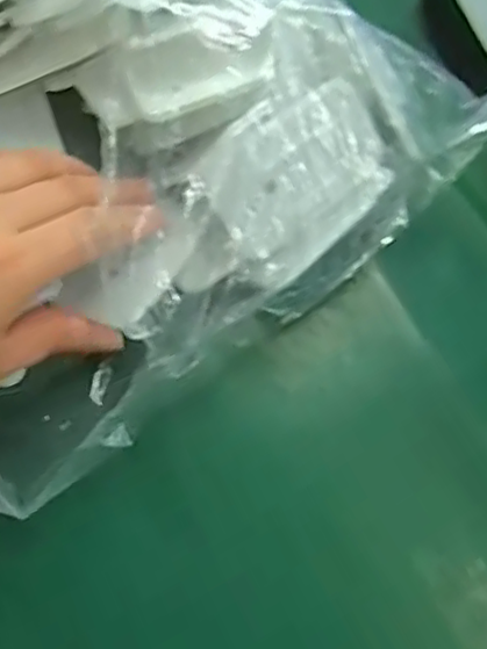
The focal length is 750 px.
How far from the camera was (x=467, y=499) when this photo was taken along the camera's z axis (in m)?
0.304

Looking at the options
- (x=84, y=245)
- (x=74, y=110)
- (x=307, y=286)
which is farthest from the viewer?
(x=74, y=110)

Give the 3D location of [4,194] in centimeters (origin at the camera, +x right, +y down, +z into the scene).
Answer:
(-8.4, -4.6, 26.1)

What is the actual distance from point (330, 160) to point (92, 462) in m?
0.143

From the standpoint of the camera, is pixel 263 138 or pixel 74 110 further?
pixel 74 110

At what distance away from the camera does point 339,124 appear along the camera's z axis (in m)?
0.279

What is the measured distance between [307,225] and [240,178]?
3.5 centimetres

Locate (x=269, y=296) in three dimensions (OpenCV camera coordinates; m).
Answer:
(0.009, -0.010, 0.281)

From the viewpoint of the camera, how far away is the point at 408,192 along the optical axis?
11.74 inches

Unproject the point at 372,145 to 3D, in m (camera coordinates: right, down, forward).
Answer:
(0.049, -0.069, 0.288)

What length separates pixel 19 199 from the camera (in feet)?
0.861

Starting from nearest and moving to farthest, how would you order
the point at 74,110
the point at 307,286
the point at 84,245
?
the point at 84,245 < the point at 307,286 < the point at 74,110

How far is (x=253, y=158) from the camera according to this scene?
27.2cm

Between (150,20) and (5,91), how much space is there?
0.253ft

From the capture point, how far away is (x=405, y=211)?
0.967 ft

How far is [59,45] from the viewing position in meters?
0.303

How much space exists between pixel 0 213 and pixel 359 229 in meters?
0.133

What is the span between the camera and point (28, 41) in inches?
12.03

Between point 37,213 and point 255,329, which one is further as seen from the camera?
point 255,329

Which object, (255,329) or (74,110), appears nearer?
(255,329)

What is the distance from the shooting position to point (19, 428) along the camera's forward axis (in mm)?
291

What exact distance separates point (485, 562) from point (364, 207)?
0.143 meters

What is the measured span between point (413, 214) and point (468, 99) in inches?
1.92
